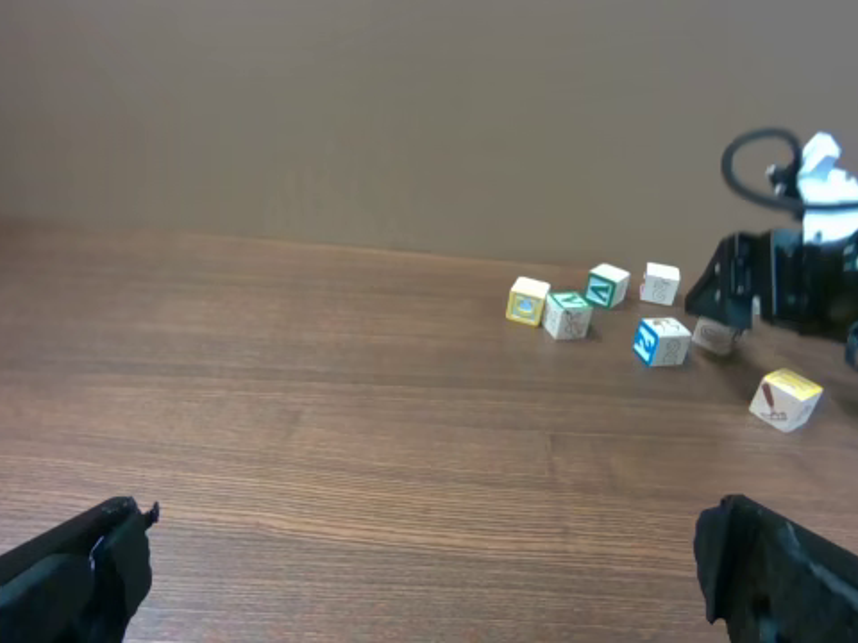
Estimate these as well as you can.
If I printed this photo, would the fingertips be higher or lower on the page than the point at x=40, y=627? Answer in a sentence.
In the photo, the fingertips appear higher than the point at x=40, y=627.
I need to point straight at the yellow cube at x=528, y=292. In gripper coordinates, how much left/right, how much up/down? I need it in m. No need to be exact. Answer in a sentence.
The alignment correction needed for the yellow cube at x=528, y=292 in gripper coordinates is 0.08 meters to the right and 0.13 meters down.
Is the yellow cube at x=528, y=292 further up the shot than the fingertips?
Yes.
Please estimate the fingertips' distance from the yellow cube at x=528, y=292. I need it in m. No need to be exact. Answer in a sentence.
The straight-line distance between the gripper tips and the yellow cube at x=528, y=292 is 0.43 meters.
